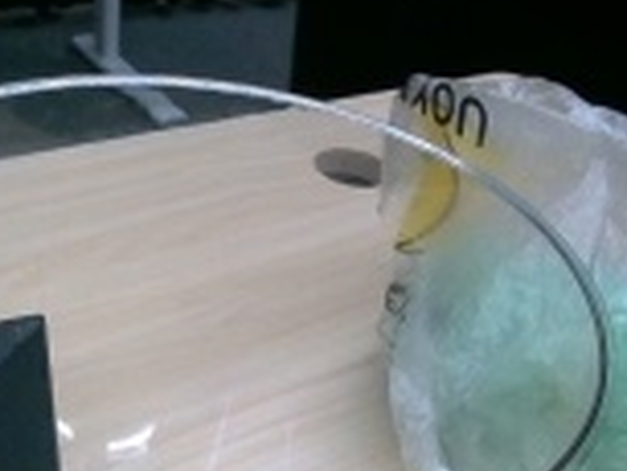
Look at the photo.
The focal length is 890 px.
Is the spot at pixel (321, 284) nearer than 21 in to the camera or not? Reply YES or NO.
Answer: YES
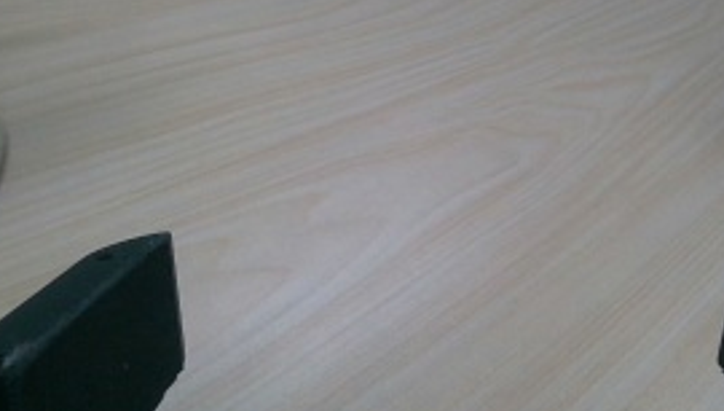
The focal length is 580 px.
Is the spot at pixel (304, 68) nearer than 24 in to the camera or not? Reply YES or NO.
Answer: YES
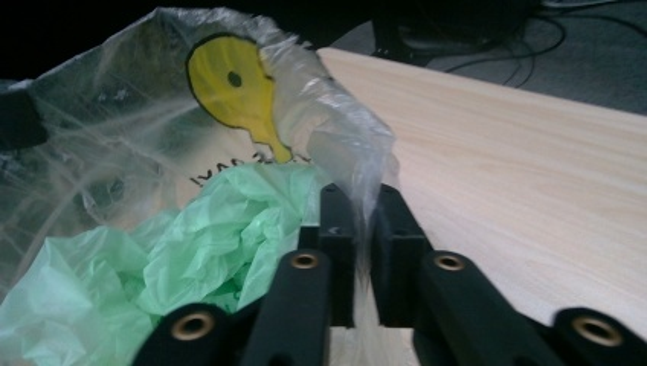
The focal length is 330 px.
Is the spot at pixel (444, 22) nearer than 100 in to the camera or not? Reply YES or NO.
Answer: YES
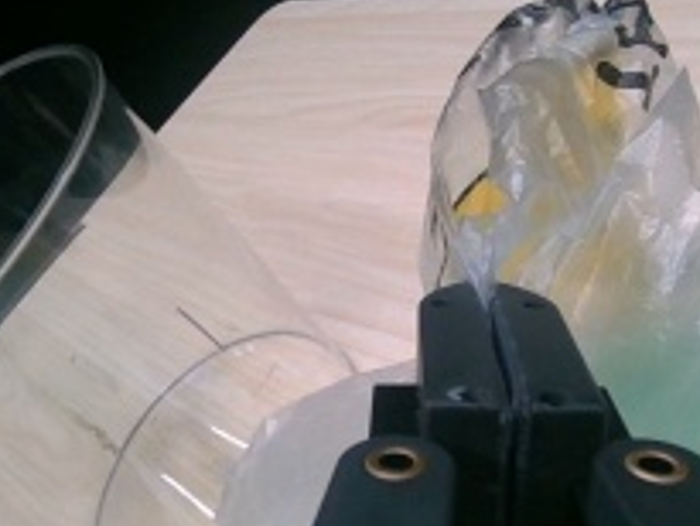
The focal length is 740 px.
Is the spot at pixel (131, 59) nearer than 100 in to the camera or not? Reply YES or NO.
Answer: YES
